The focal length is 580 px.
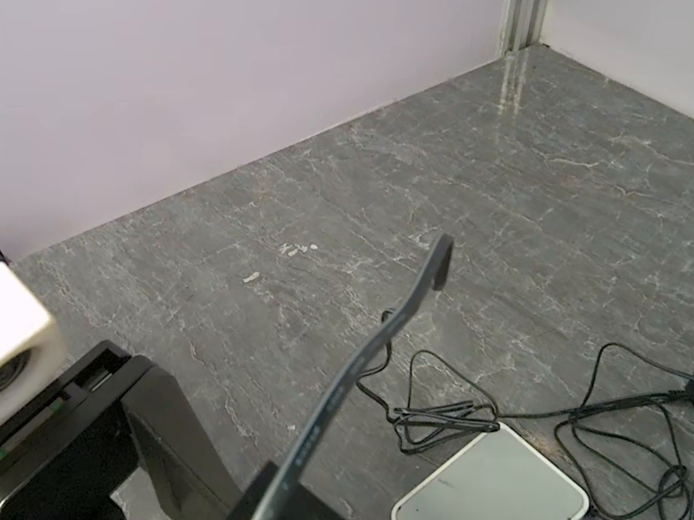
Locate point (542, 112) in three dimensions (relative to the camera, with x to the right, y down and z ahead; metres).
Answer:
(0.203, -0.151, 0.722)

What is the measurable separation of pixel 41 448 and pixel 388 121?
60.8 cm

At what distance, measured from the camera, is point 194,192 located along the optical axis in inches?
25.52

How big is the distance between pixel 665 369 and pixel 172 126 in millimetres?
509

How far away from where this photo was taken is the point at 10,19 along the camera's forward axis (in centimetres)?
49.9

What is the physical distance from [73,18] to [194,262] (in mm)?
254

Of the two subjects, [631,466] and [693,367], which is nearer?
[631,466]

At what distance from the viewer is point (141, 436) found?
190 millimetres

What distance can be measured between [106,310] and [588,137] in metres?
0.521

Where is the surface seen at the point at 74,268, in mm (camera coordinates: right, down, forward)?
(-288, 7, 566)

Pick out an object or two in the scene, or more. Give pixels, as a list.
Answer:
- thin black cable (352, 380)

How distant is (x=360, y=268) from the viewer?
1.832ft

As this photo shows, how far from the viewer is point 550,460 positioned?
43.2 centimetres

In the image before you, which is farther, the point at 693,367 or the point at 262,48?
the point at 262,48

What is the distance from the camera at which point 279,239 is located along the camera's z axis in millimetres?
589

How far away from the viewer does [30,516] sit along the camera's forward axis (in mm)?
169

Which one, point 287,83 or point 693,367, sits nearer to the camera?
point 693,367

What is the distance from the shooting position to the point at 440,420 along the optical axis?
1.477 feet
